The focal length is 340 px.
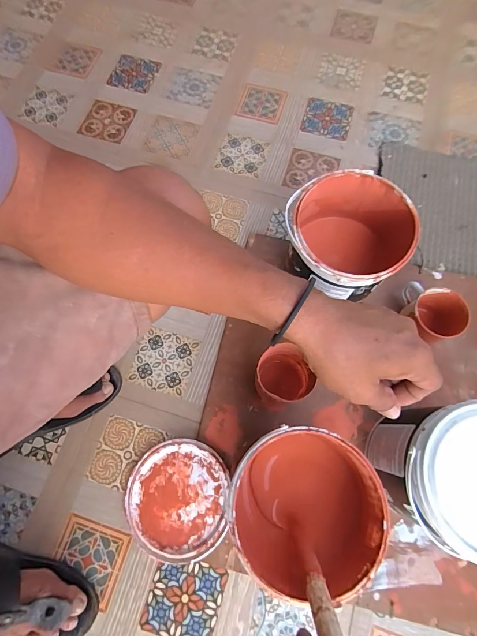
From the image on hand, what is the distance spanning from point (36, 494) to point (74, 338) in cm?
41.2

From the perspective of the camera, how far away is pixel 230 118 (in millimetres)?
808

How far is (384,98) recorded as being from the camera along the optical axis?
2.702 ft

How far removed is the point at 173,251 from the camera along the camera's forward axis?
0.834 ft

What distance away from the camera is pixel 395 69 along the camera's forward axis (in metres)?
0.845

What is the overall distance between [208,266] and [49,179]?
0.128 m

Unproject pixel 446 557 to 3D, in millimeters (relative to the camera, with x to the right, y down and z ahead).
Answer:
(325, 374, 525)

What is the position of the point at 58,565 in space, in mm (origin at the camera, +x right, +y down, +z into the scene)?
(-284, 389, 528)

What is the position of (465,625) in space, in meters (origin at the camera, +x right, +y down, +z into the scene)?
(0.337, 0.458, 0.499)

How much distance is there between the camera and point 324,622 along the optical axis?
30.1 centimetres

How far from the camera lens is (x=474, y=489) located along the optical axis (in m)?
0.392

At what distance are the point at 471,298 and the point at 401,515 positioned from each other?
0.418 metres

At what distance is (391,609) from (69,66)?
4.328 feet

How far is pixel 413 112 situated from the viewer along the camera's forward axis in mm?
812

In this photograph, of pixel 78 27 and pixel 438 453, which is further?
pixel 78 27

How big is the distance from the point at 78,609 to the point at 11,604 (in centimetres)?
9.0

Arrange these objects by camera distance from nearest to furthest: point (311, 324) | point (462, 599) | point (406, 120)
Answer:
1. point (311, 324)
2. point (462, 599)
3. point (406, 120)

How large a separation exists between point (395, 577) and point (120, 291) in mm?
594

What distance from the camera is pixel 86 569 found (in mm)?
530

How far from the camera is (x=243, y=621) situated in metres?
0.512

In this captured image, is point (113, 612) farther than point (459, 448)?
Yes

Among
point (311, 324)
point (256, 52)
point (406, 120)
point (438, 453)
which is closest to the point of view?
point (311, 324)

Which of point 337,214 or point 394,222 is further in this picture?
point 337,214
